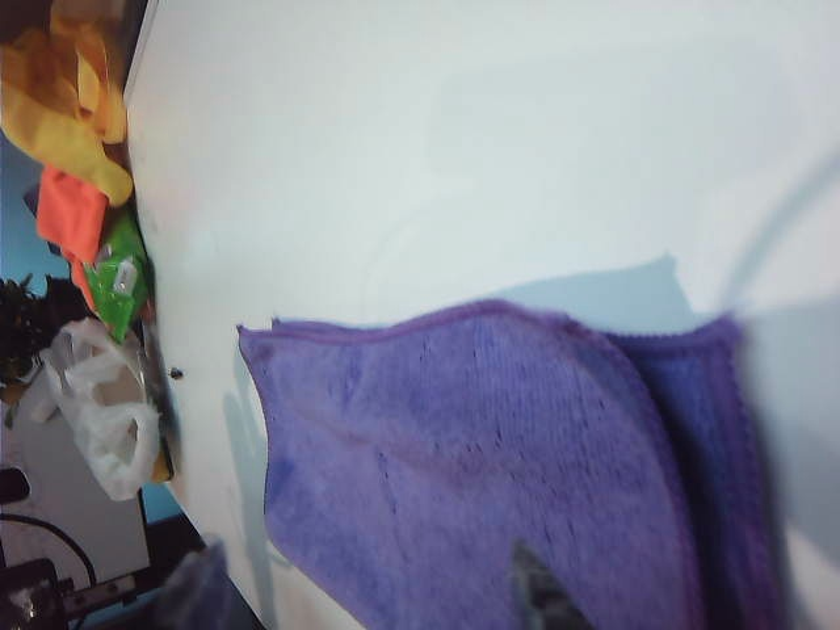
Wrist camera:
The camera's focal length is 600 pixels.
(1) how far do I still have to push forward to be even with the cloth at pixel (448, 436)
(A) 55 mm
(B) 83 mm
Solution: (B) 83 mm
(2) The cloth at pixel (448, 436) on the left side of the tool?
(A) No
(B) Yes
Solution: (A) No
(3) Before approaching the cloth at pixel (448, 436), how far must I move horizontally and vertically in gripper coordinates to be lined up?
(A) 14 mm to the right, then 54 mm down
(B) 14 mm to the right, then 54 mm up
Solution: (A) 14 mm to the right, then 54 mm down
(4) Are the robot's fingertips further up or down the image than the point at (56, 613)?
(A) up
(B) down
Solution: (A) up
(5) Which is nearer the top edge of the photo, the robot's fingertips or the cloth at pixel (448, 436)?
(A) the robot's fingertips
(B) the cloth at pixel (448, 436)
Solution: (B) the cloth at pixel (448, 436)
